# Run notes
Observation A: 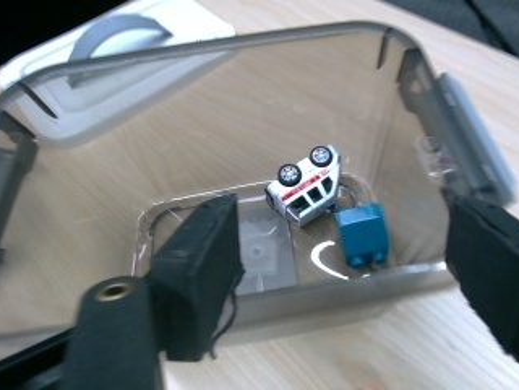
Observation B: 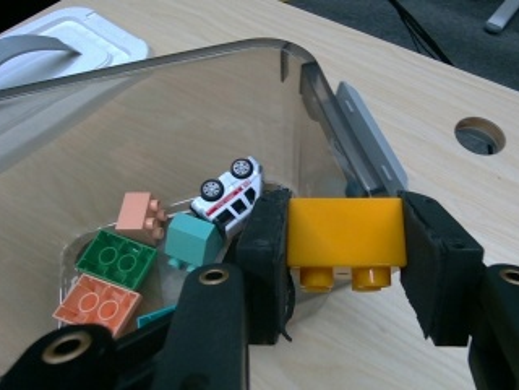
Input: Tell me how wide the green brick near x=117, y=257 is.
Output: The green brick near x=117, y=257: about 32 mm.
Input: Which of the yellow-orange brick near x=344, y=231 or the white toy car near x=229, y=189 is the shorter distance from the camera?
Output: That's the yellow-orange brick.
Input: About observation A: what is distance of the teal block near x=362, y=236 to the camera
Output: Somewhere near 246 mm.
